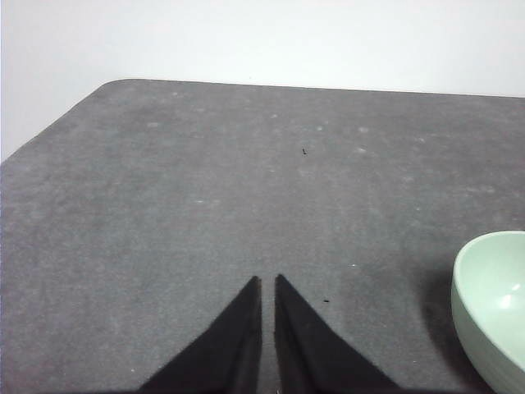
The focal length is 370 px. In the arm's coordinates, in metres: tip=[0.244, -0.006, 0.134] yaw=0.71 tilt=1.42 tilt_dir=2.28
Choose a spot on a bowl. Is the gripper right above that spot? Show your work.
Bowl: at (489, 266)
Where the gripper would land: below the picture
Gap right in the picture ≈ 0.151 m
Gap up in the picture ≈ 0.106 m
Picture right, in the arm's axes = (cos(yaw), sin(yaw)) = (cos(0.71), sin(0.71)) = (0.758, 0.652)
Picture up, in the arm's axes = (-sin(yaw), cos(yaw)) = (-0.652, 0.758)
Move = gap right × picture right + gap up × picture up = 0.151 × (0.758, 0.652) + 0.106 × (-0.652, 0.758) = (0.045, 0.179) m
Target = tip + move = (0.244, -0.006) + (0.045, 0.179) = (0.289, 0.173) m
Length of the move = √(0.045² + 0.179²) = 0.185 m
Lined up (within 0.02 m)? 0.185 ≥ 0.02, so no
